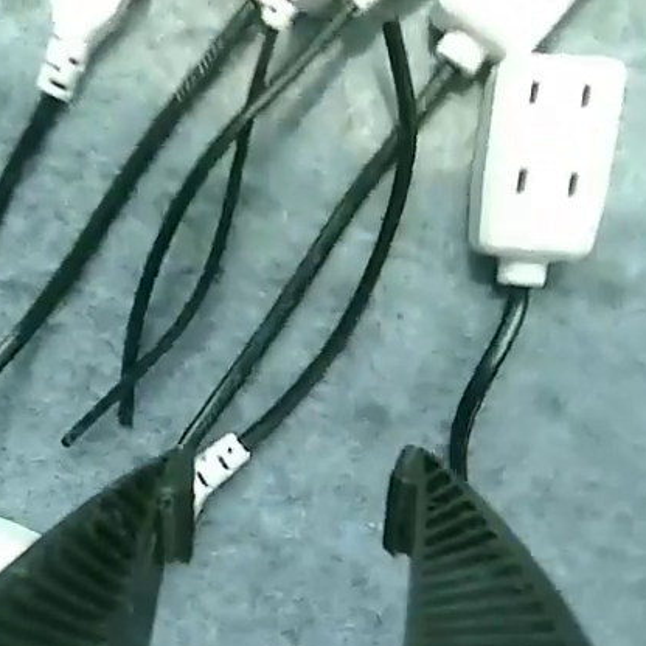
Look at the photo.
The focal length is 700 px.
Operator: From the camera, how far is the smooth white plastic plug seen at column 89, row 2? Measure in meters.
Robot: 0.181m
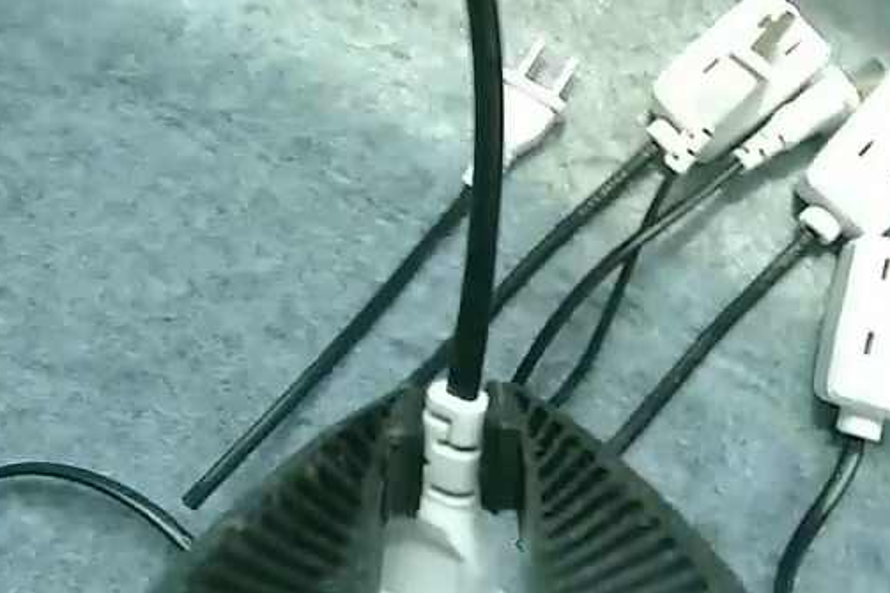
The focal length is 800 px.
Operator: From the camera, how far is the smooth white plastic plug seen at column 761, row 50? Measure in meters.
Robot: 0.231m
